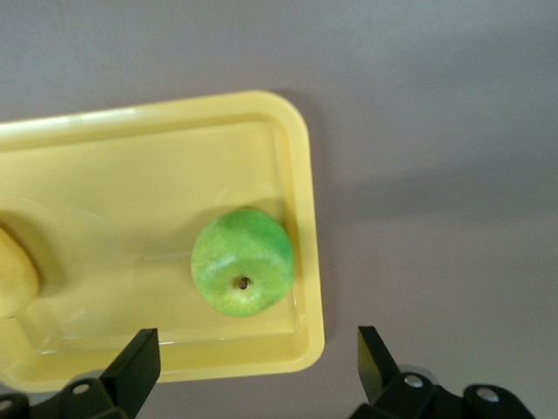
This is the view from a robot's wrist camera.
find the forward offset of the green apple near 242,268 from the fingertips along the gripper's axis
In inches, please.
2.8
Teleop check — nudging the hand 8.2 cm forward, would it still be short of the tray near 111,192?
yes
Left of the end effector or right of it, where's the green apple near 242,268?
left
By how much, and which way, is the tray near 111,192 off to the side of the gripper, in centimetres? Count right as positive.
-13.2
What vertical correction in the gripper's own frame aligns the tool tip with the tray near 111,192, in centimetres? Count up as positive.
6.1
